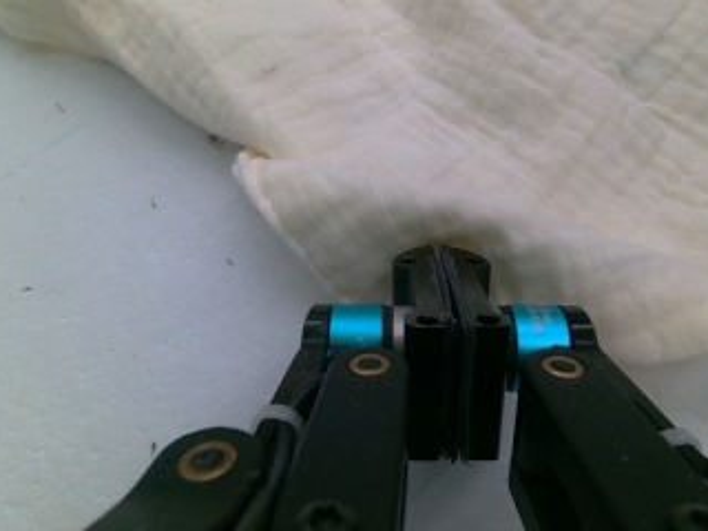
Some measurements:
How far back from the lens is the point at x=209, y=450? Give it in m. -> 0.059 metres.
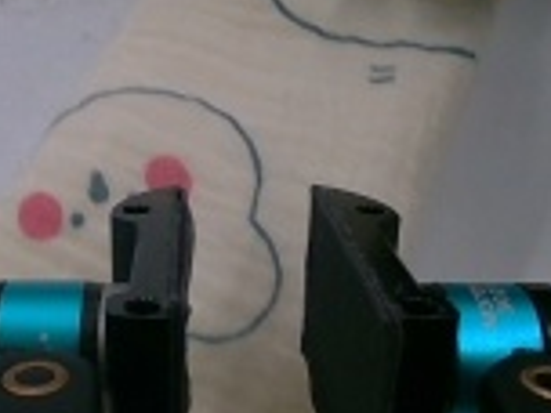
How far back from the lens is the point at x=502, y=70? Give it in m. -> 0.198 metres.
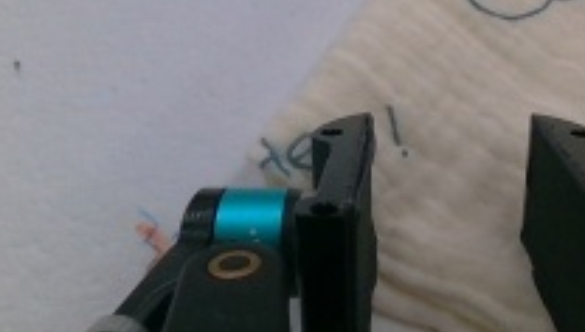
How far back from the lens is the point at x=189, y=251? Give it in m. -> 0.082 metres.
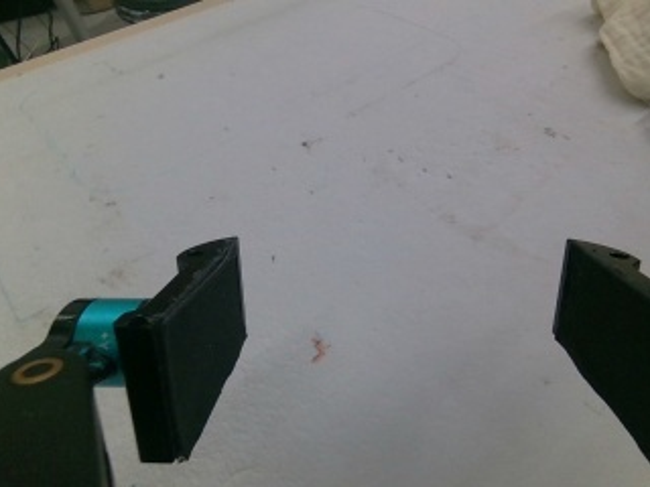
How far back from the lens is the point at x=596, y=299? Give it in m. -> 0.084 metres.
